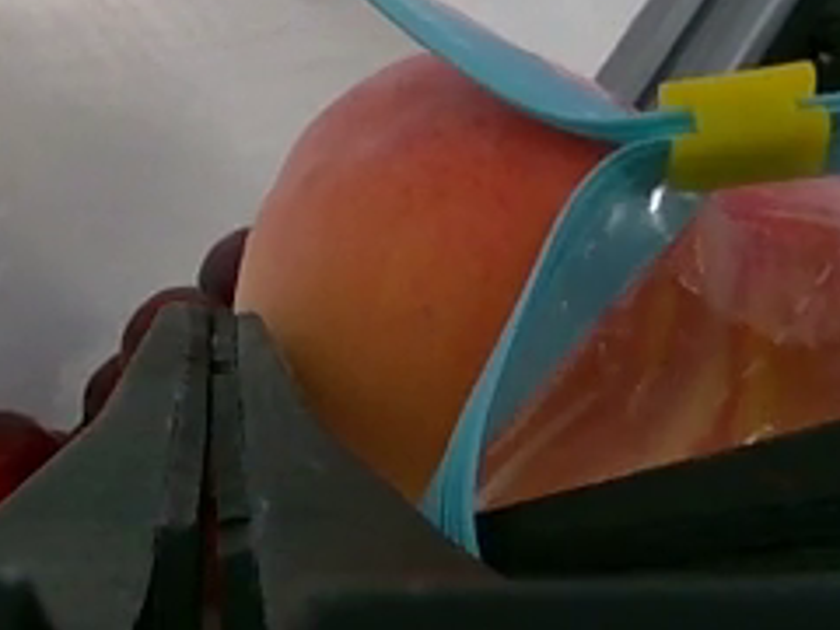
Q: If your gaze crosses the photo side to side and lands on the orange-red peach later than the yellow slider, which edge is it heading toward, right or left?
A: left
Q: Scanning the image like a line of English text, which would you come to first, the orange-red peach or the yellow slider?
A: the orange-red peach
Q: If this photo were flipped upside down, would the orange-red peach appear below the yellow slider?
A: no
